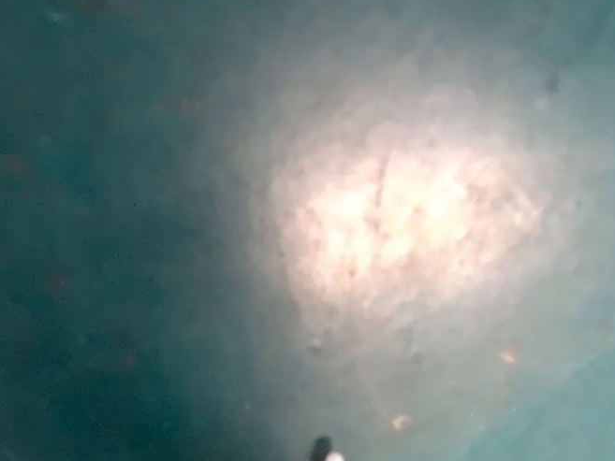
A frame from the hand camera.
What is the distance between the camera and point <212, 381>? Round it. Spell it out.
eight centimetres
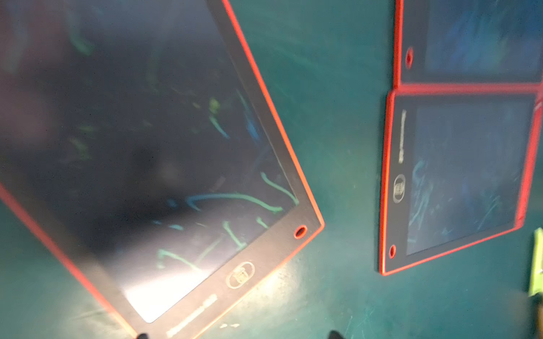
What is the distance between the camera and point <51, 102>? Round it. Spell it out.
ten centimetres
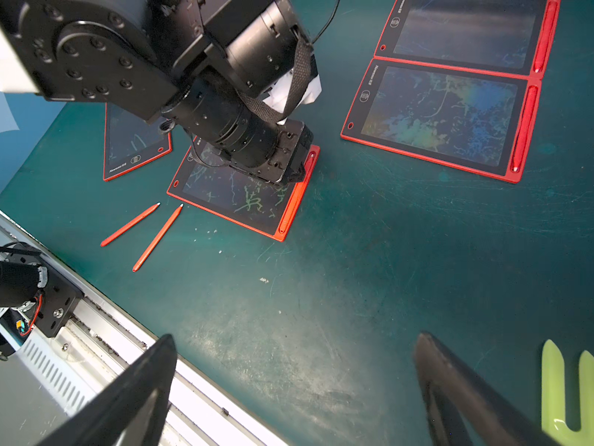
What is the distance between the camera and point <523, 291>? Round it. Spell it out.
twenty-seven centimetres
